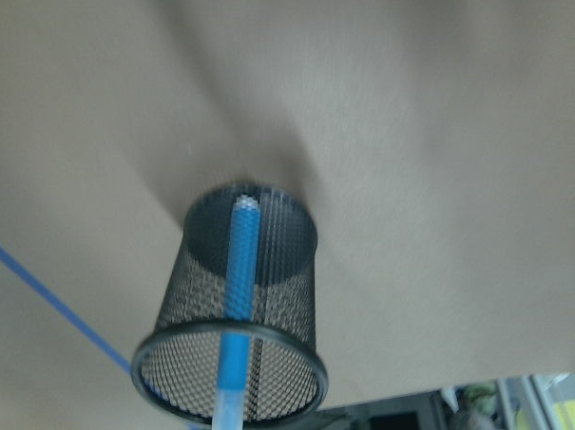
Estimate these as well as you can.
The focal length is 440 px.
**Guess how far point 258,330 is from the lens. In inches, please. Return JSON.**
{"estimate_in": 7.4}

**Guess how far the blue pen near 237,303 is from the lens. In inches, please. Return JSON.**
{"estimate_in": 8.0}

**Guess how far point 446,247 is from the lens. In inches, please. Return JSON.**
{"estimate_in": 11.1}

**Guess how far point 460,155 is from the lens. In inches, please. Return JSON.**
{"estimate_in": 9.4}

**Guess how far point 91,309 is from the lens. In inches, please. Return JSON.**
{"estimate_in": 13.1}

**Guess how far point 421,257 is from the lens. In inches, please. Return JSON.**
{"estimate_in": 11.3}

